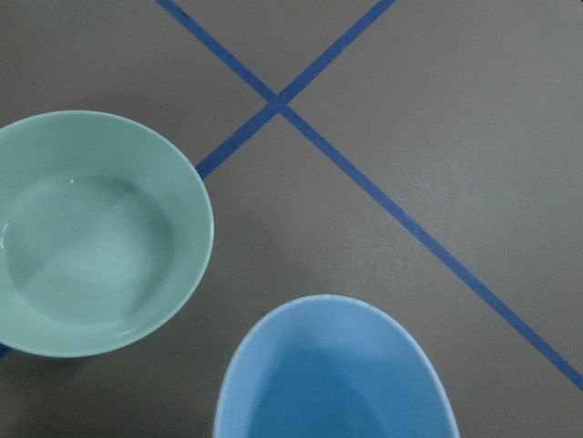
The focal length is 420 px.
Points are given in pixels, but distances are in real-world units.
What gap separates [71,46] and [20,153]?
9.9 cm

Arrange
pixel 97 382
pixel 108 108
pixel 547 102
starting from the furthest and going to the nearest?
pixel 547 102, pixel 108 108, pixel 97 382

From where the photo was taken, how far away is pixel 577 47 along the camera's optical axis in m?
0.448

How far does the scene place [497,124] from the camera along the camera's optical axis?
0.371 m

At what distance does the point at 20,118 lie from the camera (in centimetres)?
24.6

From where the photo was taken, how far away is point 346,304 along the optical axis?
0.531ft

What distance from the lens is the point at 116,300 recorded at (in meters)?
0.227

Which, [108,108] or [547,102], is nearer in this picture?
[108,108]

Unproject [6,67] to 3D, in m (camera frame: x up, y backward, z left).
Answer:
(0.091, -0.253, 0.173)

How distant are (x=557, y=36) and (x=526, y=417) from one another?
38.3 cm

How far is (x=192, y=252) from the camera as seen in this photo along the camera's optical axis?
0.724ft

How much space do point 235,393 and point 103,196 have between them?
151 millimetres

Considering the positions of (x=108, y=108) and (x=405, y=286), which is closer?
(x=108, y=108)

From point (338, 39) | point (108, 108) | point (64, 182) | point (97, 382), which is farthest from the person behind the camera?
point (338, 39)

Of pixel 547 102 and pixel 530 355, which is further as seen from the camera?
pixel 547 102

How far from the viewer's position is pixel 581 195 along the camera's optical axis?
14.76 inches

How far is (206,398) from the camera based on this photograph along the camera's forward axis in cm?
22.9

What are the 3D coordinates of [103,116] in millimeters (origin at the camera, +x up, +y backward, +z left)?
(52, -214, 96)

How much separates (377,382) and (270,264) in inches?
4.30

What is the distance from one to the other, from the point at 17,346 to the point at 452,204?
0.954 feet

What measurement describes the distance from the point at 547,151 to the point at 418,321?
219 millimetres

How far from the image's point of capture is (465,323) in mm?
295

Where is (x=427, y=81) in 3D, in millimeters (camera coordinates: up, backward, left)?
(117, -361, -117)
